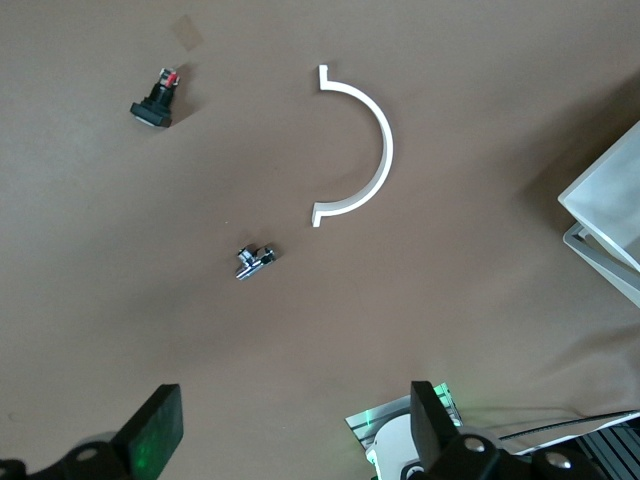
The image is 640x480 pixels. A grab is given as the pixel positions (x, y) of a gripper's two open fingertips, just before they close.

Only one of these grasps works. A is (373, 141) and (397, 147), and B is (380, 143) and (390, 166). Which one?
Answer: A

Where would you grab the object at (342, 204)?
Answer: [[373, 154], [397, 156]]

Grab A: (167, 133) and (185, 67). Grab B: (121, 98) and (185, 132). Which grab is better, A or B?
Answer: B

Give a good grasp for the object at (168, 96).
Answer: [[157, 132], [162, 57]]

